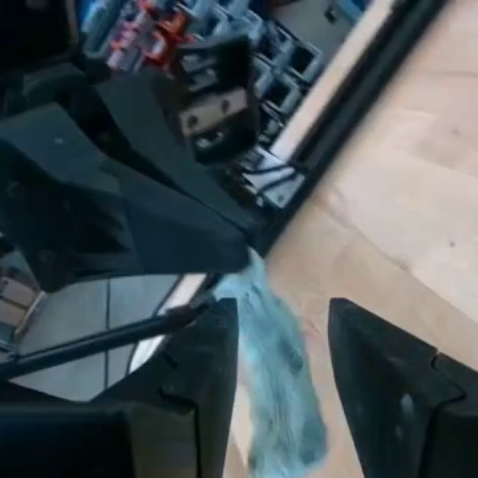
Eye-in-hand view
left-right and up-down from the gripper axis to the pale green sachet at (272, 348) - left by 0.3 cm / down by 0.3 cm
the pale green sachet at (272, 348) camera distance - 10.1 cm
